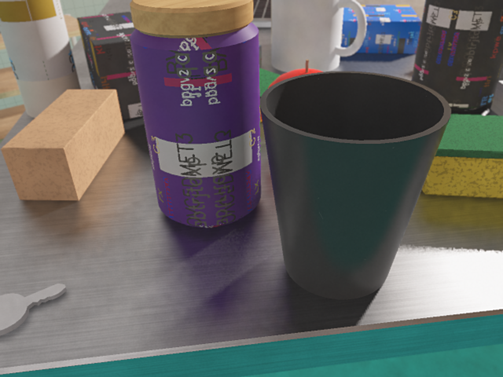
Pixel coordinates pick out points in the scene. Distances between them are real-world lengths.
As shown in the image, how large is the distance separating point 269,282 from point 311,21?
37.2 centimetres

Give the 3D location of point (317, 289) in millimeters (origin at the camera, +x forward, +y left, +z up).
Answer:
(248, -36, -56)

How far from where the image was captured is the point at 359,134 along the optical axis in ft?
0.870

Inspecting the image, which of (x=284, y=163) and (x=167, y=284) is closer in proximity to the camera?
(x=284, y=163)

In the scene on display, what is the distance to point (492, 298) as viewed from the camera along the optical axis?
24.6cm

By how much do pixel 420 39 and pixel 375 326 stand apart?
0.333m

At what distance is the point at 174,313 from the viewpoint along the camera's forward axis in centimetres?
24.2

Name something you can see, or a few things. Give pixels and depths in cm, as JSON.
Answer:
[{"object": "cup", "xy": [347, 181], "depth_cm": 19.4}, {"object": "jar", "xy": [200, 106], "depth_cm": 25.1}]

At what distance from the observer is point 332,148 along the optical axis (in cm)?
18.4

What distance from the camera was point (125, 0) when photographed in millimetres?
1011

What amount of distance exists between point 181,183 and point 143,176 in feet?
0.309

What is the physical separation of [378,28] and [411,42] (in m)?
0.050

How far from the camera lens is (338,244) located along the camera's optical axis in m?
0.220

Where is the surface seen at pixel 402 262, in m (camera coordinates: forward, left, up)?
(0.271, -0.091, -0.045)

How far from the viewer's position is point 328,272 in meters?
0.235

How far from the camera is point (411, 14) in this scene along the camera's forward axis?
63.1cm

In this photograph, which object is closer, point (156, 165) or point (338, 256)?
point (338, 256)
